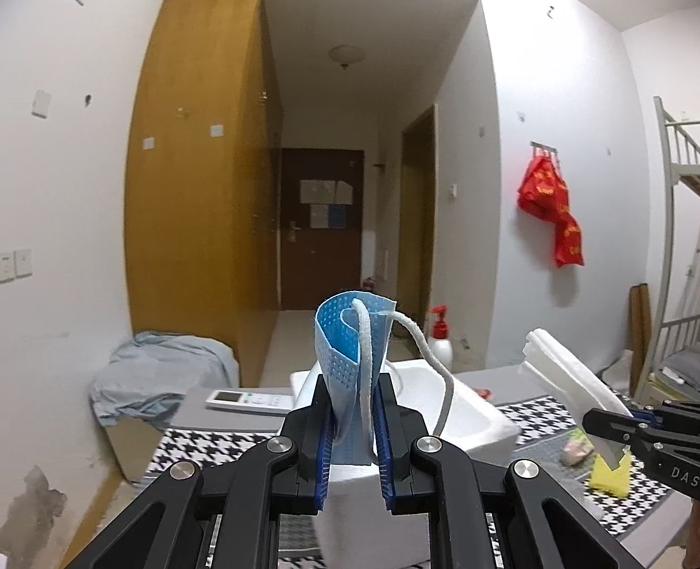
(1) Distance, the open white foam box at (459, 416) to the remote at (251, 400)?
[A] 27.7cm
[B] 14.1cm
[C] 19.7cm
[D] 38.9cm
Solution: D
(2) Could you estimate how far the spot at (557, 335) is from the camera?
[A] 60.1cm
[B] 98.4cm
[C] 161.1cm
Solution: C
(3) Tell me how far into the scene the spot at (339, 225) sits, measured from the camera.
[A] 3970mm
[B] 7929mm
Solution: A
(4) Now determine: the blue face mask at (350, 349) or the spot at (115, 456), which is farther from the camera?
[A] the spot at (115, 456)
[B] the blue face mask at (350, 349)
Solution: A
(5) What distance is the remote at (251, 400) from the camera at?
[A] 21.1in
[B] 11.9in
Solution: A
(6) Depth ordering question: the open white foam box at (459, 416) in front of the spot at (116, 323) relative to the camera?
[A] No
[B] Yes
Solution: B
